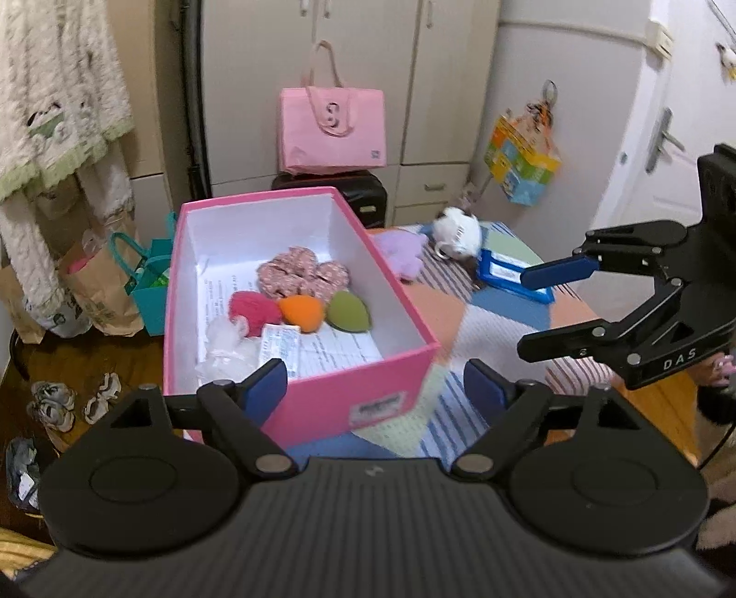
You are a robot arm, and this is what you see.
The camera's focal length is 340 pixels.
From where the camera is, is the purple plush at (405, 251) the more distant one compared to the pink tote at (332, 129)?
Nope
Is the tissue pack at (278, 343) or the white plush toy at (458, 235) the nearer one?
The tissue pack sits closer.
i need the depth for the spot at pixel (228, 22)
About 70.0 centimeters from the camera.
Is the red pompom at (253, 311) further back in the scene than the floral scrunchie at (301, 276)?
Nope
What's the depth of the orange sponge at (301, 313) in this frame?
Close to 37.4 centimeters.
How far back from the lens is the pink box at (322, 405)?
The pink box at (322, 405) sits about 24.6 centimeters away.
